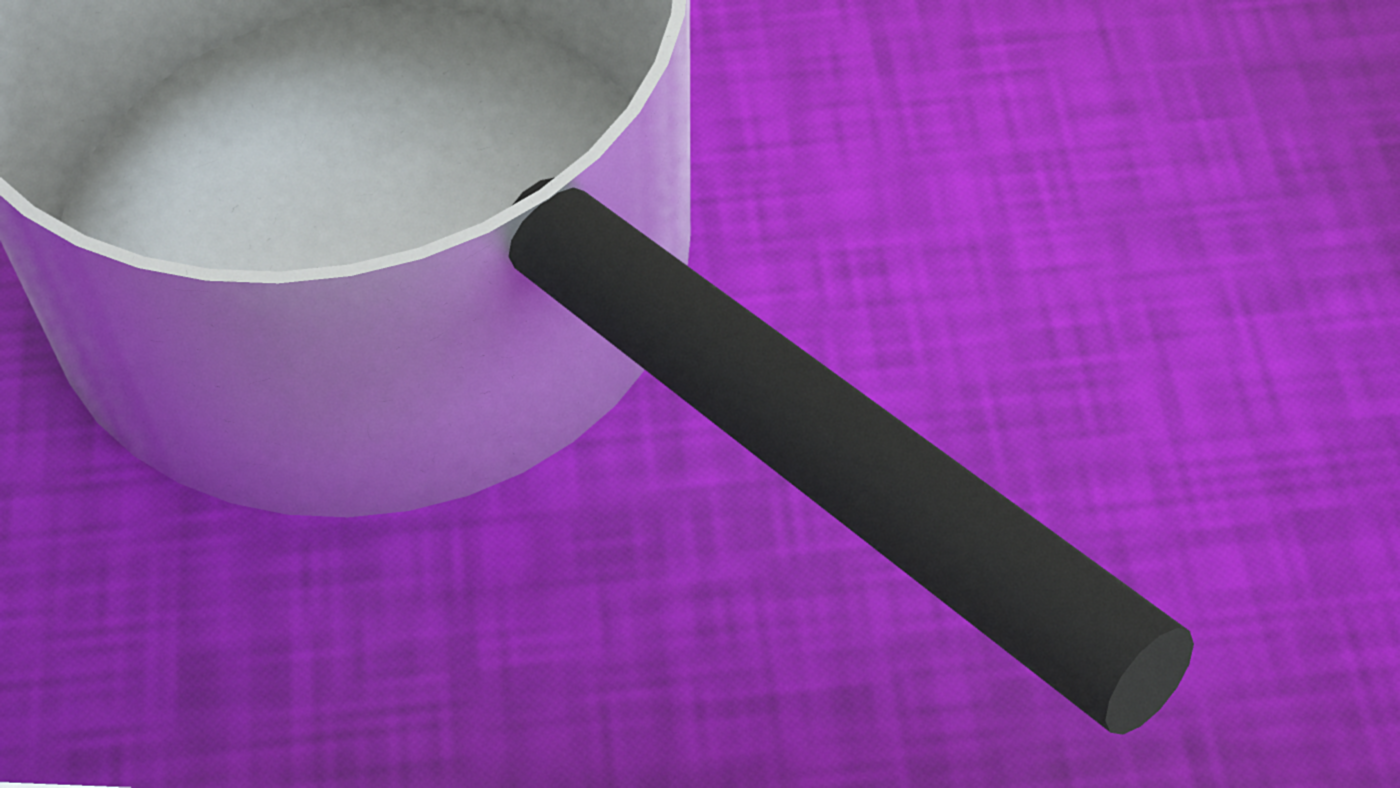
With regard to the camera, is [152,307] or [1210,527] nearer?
[152,307]

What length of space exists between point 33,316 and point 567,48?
15.6 centimetres

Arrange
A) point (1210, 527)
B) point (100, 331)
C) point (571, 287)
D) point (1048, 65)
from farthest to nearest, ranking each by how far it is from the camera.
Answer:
point (1048, 65)
point (1210, 527)
point (100, 331)
point (571, 287)

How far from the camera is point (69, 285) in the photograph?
0.513m

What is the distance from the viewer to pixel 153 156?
24.60 inches

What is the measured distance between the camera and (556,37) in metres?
0.642

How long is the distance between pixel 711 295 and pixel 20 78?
0.684 ft

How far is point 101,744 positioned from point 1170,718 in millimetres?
238

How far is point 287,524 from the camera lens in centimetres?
56.5

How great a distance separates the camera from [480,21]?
2.129 feet

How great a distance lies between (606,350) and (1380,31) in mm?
238

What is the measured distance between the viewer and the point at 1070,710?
532 millimetres

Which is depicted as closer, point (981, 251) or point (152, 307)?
point (152, 307)

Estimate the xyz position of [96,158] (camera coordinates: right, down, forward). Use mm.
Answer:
(-158, -62, 625)

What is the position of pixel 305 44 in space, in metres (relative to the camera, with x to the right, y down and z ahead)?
(-0.107, -0.094, 0.646)

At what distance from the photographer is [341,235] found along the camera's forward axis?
1.995ft

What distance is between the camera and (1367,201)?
61.1cm
